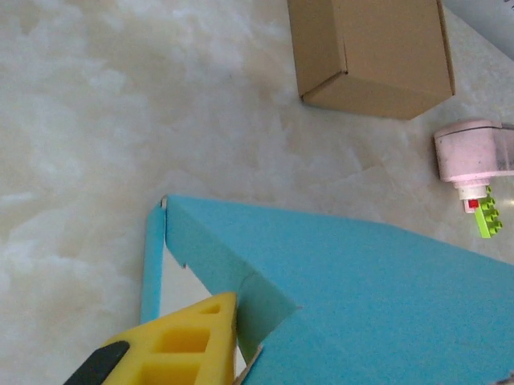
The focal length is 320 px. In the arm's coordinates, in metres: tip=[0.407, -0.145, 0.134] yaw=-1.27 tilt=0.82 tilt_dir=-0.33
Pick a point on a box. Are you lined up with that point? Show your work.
Box: pixel (372, 56)
Where the gripper would land if lowered straight down: (156, 280)
Gap right in the picture ≈ 0.143 m
Gap up in the picture ≈ 0.167 m
Picture right, in the arm's axes = (cos(yaw), sin(yaw)) = (cos(-1.27), sin(-1.27)) = (0.296, -0.955)
Picture up, in the arm's axes = (-sin(yaw), cos(yaw)) = (0.955, 0.296)
Move = gap right × picture right + gap up × picture up = 0.143 × (0.296, -0.955) + 0.167 × (0.955, 0.296) = (0.202, -0.087) m
Goal = tip + move = (0.407, -0.145) + (0.202, -0.087) = (0.609, -0.232) m
Distance to move = √(0.202² + (-0.087)²) = 0.220 m
Lined up (within 0.02 m)? 0.220 ≥ 0.02, so no
